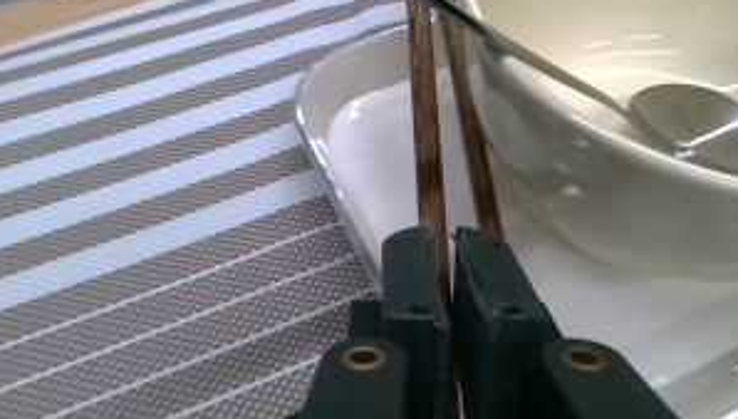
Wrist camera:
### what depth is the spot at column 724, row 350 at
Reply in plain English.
That's 13.5 cm.

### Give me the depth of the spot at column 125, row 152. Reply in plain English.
The depth is 18.9 cm.

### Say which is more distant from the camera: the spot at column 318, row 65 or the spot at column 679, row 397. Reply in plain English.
That's the spot at column 318, row 65.

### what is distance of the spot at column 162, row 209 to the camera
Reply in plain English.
I'd say 17.3 cm.

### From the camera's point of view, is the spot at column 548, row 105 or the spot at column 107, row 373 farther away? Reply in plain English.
The more distant is the spot at column 107, row 373.

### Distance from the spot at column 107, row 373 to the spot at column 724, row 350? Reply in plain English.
They're about 16.3 cm apart.

